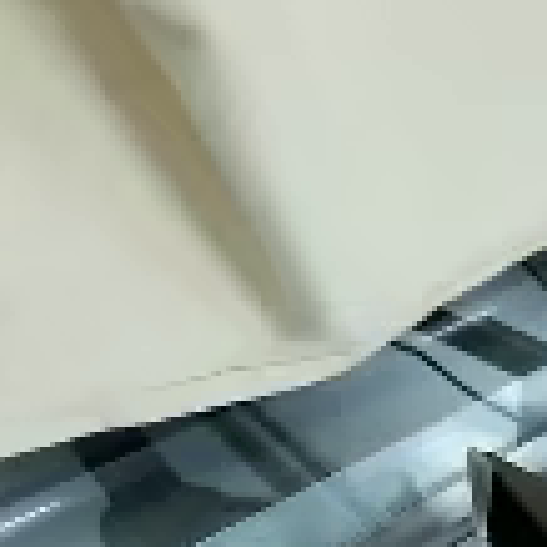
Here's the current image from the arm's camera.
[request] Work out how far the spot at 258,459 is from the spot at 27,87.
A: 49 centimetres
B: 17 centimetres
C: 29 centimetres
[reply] B
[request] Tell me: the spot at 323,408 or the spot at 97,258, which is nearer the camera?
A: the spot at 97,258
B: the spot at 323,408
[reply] A
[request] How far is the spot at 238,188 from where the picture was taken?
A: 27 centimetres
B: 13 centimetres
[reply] A
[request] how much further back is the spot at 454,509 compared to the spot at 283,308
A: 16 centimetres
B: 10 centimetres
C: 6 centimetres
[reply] A
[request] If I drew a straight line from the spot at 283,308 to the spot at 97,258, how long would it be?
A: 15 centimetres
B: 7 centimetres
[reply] B
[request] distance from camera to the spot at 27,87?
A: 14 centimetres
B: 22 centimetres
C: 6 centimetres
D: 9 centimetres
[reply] B
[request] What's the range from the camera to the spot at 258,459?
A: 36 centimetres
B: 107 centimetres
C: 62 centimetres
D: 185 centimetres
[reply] A
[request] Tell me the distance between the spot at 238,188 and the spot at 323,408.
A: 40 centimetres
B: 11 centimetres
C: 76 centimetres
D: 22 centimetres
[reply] B
